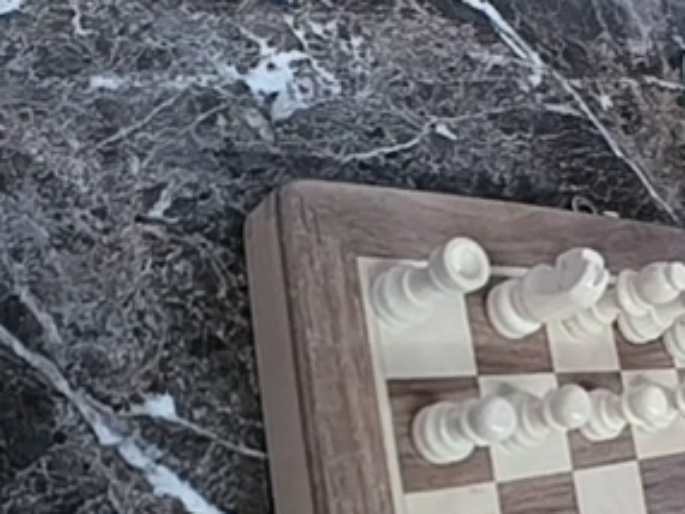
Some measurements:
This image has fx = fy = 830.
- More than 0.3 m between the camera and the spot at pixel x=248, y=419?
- No
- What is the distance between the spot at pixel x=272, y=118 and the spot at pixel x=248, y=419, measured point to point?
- Approximately 0.09 m
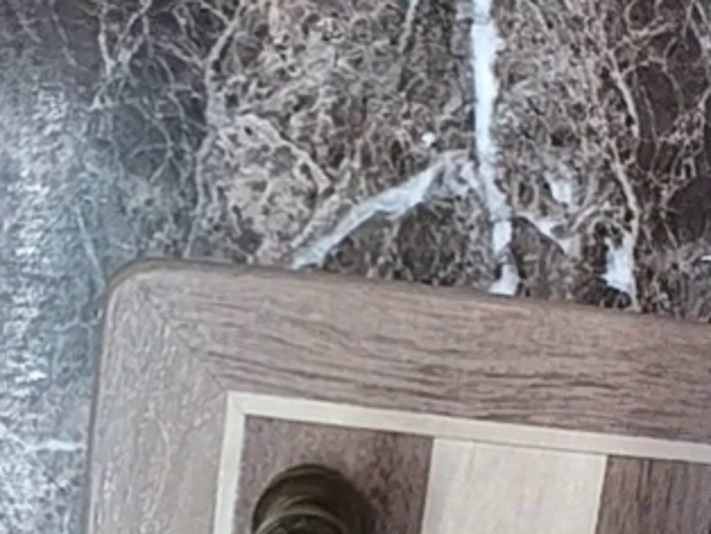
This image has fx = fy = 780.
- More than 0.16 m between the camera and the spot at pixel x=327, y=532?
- No
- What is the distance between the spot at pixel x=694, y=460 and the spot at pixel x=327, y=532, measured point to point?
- Approximately 0.07 m
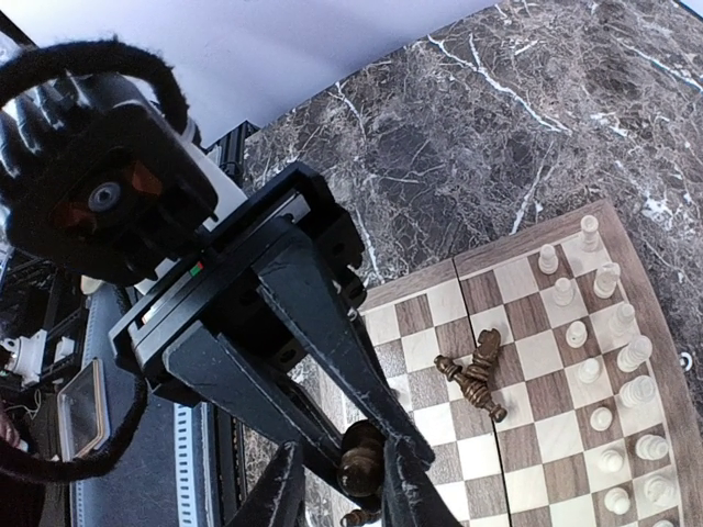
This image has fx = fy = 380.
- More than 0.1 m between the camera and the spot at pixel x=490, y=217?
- Yes
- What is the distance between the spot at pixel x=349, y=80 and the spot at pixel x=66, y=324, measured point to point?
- Approximately 0.86 m
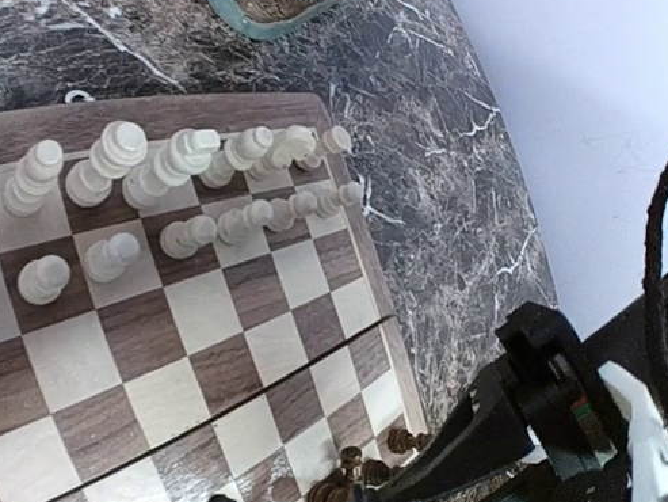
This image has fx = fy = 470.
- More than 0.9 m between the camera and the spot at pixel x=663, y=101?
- No
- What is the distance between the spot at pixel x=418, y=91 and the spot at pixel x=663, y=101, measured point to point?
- Approximately 0.41 m
